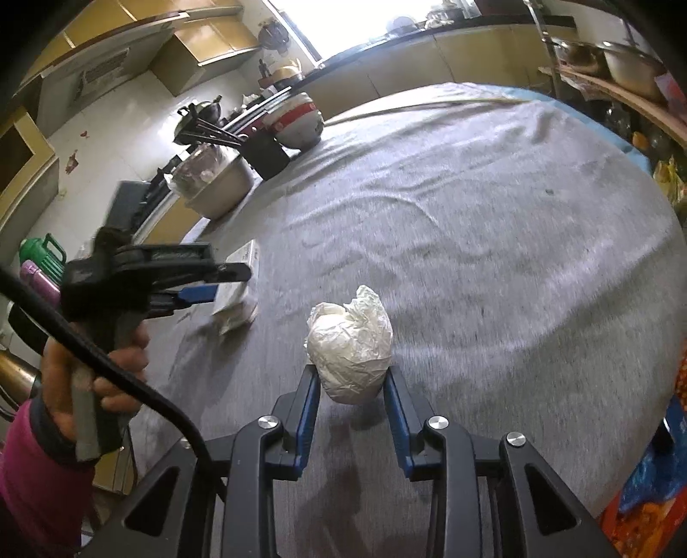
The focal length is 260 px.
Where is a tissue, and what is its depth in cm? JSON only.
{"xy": [349, 338], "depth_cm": 11.2}
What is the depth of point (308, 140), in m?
0.467
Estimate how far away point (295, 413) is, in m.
0.085
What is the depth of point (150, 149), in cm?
94.9
